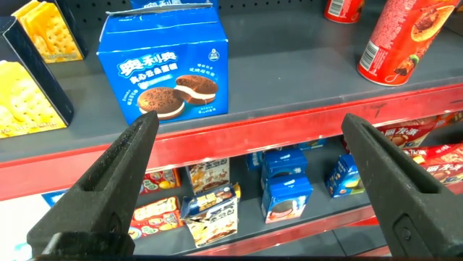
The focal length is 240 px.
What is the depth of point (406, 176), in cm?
8.5
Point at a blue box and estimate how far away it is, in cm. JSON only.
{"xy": [164, 61], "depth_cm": 21.0}
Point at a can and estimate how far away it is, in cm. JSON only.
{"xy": [412, 20], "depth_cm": 25.8}
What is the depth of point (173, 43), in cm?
20.2
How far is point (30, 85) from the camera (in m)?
0.216
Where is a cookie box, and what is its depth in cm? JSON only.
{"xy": [288, 189], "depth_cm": 52.3}
